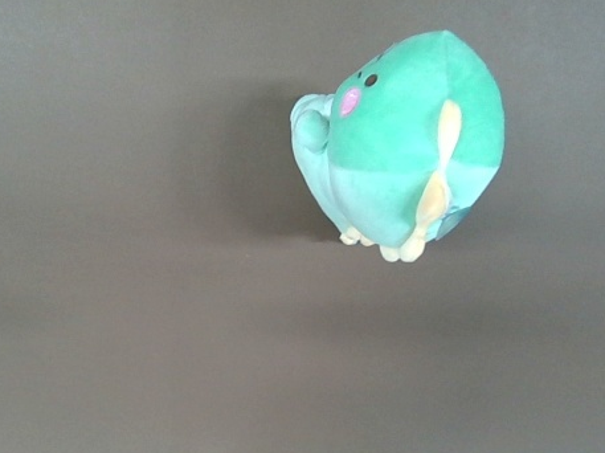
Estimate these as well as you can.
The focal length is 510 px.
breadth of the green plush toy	112 millimeters.
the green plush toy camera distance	289 millimeters.
